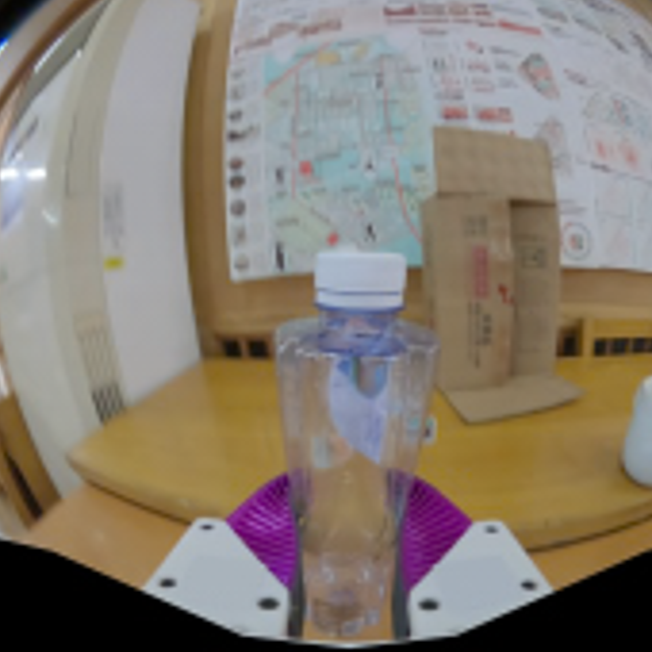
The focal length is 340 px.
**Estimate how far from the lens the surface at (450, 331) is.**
Approx. 47.1 centimetres.

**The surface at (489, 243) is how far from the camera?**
Approx. 42.5 centimetres.

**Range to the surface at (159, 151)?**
Approx. 60.3 centimetres.

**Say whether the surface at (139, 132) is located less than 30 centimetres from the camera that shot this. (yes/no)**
No.

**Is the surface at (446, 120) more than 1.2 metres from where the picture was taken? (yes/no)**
No.

